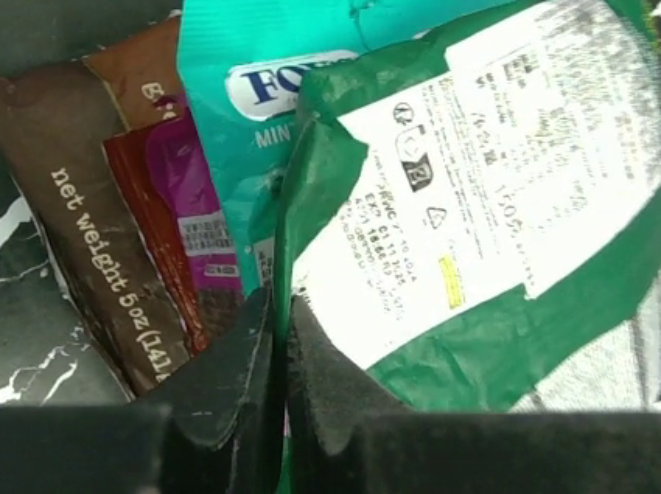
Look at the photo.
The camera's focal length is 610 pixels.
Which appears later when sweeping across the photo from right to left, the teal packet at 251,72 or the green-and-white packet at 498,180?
the teal packet

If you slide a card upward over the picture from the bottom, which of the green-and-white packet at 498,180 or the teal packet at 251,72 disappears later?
the teal packet

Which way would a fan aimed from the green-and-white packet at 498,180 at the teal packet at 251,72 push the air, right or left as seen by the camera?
left

